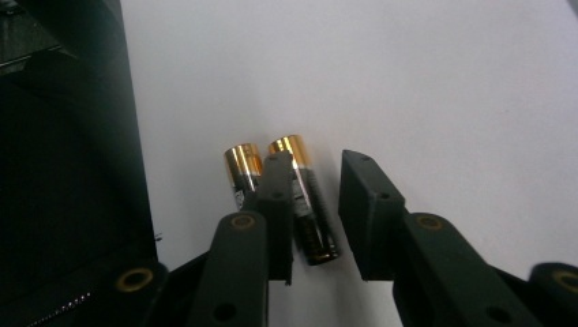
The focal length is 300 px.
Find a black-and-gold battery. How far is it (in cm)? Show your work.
Pixel: (315, 239)
Edges: (283, 137), (323, 261)
Size in pixels = √((323 - 283)² + (261 - 137)²) = 130 px
Actual size ≈ 5.2 cm
Depth = focal length × actual size / size in pixels = 300 × 5.2 / 130 = 12.0 cm
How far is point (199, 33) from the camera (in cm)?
14.5
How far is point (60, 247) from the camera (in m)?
0.13
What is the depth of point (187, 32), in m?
0.15
